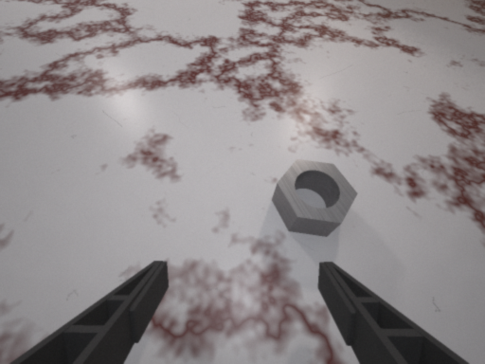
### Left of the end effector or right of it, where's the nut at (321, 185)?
right

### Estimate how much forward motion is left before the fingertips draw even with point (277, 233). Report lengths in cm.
3.1 cm

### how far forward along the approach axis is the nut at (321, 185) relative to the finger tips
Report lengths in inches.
1.8 in

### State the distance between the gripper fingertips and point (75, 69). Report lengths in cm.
24.9 cm

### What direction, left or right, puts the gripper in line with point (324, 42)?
right

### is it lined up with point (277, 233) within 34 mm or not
yes

